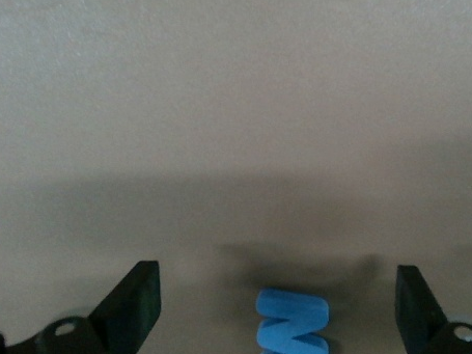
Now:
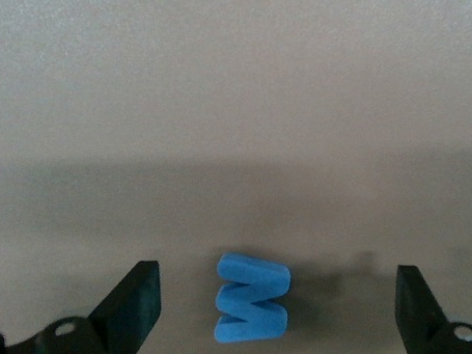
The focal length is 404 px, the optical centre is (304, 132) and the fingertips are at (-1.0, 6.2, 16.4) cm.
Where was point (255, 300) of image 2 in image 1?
[296, 334]
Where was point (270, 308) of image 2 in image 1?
[310, 342]
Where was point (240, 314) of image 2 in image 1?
[281, 349]
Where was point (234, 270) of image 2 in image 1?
[273, 306]
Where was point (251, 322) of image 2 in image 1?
out of view
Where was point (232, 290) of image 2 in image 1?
[272, 325]
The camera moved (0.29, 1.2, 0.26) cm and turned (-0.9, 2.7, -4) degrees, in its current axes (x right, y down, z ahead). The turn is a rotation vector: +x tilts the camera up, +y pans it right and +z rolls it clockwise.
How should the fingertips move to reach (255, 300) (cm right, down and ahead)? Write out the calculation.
Same point in image 1: (296, 334)
Lens distortion: small
Without the rotation = (296, 334) rotated by (0.9, -2.7, 4) degrees = (263, 325)
Parallax in y = 325 - 300 = 25 px
Pixels from centre = 325 - 132 = 193 px
Depth = (focal length * move down - pixels from centre * move ahead) / parallax = (404 * 1.2 - 193 * 0.26) / 25 = (484.8 - 50.18) / 25 = 434.62 / 25 = 17.4 cm
Right of the camera = (x - centre x) * depth / focal length = (255 - 304) * 17.4 / 404 = -2.1 cm
Down from the camera = (y - centre y) * depth / focal length = (300 - 132) * 17.4 / 404 = 7.2 cm
From the fingertips = (right, down, depth) - fingertips = (-2.1, 7.2, 17.4) - (-1.0, 6.2, 16.4) = (-1.1, 1.0, 1.0) cm
Between the fingers? maybe
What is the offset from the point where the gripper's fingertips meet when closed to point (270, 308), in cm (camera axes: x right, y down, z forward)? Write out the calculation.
Same point in image 1: (310, 342)
Lens distortion: small
Without the rotation = (310, 342) rotated by (0.9, -2.7, 4) degrees = (277, 334)
Parallax in y = 334 - 308 = 26 px
Pixels from centre = 334 - 132 = 202 px
Depth = (focal length * move down - pixels from centre * move ahead) / parallax = (404 * 1.2 - 202 * 0.26) / 26 = (484.8 - 52.52) / 26 = 432.28 / 26 = 16.6 cm
Right of the camera = (x - centre x) * depth / focal length = (270 - 304) * 16.6 / 404 = -1.4 cm
Down from the camera = (y - centre y) * depth / focal length = (308 - 132) * 16.6 / 404 = 7.2 cm
From the fingertips = (right, down, depth) - fingertips = (-1.4, 7.2, 16.6) - (-1.0, 6.2, 16.4) = (-0.4, 1.0, 0.2) cm
Between the fingers? maybe
